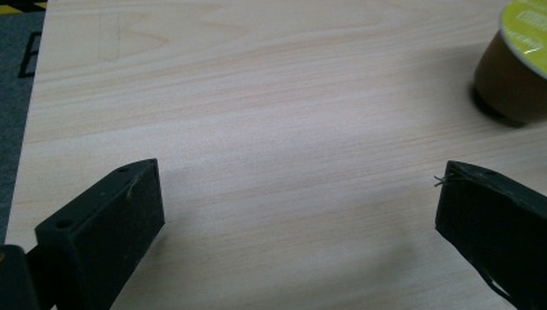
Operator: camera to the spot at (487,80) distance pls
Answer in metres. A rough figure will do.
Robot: Approximately 0.12 m.
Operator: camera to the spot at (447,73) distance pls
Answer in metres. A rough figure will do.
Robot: Approximately 0.14 m.
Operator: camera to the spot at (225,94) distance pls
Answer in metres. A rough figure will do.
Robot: Approximately 0.13 m.
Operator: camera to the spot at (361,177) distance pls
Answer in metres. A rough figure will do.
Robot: Approximately 0.11 m.
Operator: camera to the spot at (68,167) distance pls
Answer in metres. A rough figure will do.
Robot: Approximately 0.11 m.
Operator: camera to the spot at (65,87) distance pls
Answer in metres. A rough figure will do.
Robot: Approximately 0.12 m.
